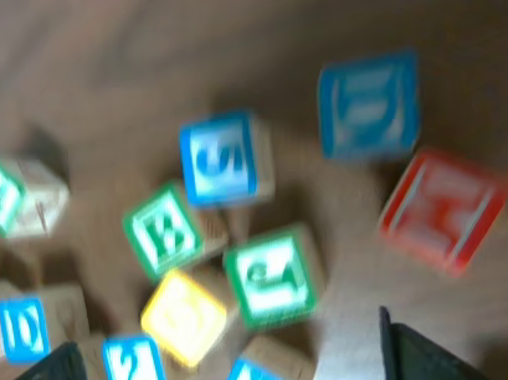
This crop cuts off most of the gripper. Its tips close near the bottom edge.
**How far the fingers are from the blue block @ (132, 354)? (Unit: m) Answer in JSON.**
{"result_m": 0.093}

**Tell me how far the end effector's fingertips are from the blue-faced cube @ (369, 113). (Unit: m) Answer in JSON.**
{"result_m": 0.096}

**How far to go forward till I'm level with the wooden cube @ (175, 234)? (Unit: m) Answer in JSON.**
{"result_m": 0.076}

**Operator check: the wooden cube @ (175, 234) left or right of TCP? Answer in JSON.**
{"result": "left"}

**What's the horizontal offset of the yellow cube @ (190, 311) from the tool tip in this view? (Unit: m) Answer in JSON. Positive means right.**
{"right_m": -0.014}

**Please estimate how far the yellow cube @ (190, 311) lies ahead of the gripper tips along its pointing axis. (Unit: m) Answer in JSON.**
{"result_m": 0.063}

